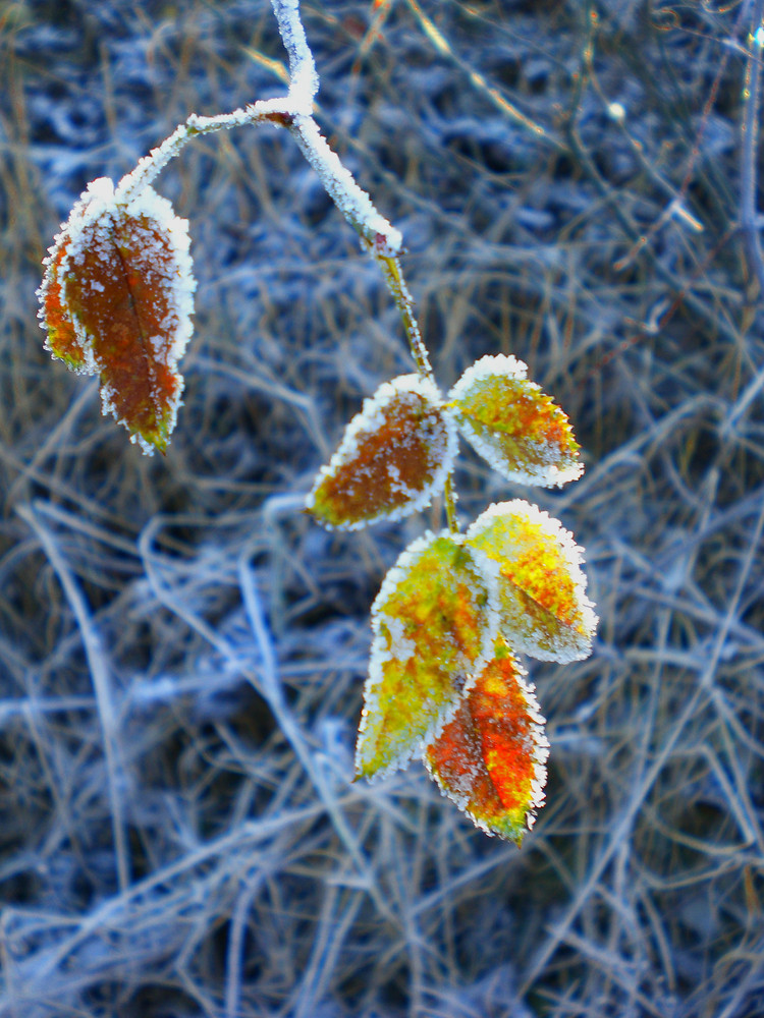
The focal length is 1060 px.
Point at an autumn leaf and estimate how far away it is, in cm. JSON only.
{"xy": [122, 305], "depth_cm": 15.0}
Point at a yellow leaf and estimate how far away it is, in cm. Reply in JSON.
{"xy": [425, 647], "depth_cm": 13.7}
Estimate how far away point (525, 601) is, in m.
0.15
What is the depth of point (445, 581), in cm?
14.3
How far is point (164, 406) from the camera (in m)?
0.15
